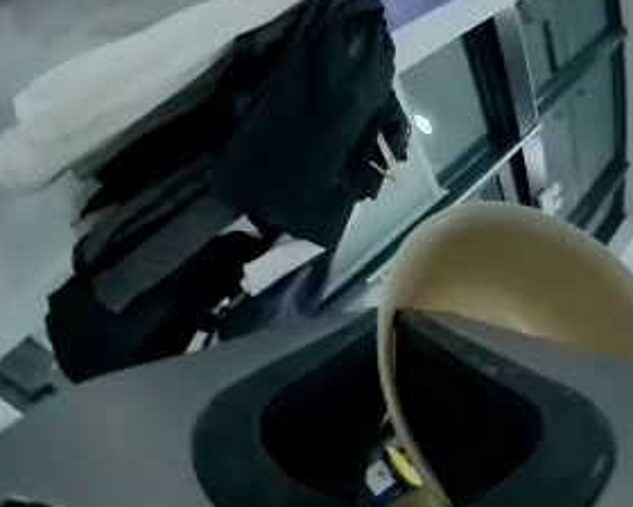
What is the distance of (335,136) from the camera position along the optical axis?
0.631 m

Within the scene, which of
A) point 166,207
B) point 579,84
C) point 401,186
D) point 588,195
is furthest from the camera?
point 588,195

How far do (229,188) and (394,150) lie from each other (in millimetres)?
444

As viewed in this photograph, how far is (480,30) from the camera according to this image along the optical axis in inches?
57.46

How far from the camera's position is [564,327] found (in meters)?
0.129

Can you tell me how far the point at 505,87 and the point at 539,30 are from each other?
74.0 centimetres

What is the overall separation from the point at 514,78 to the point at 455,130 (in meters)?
0.491

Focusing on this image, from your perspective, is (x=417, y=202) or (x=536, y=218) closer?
(x=536, y=218)

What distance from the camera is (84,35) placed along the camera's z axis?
67.4 cm

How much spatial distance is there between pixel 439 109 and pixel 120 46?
1723mm

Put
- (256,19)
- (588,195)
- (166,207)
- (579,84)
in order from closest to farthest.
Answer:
1. (256,19)
2. (166,207)
3. (579,84)
4. (588,195)

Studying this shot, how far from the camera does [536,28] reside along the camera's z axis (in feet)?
5.610

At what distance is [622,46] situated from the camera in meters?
2.114

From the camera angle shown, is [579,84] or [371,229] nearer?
[371,229]

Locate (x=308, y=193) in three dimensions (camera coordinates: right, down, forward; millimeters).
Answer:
(-16, -111, 645)

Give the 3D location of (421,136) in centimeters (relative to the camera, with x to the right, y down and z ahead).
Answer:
(57.9, -63.3, 174.7)

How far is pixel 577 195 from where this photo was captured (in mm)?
2956

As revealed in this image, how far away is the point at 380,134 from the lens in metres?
0.776

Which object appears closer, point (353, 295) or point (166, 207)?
point (166, 207)

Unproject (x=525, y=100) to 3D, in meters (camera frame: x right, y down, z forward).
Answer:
(1.310, -0.907, 1.722)

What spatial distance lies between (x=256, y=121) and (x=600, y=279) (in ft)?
1.753

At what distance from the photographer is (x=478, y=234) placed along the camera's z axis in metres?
0.122

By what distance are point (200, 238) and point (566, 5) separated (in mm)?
3041
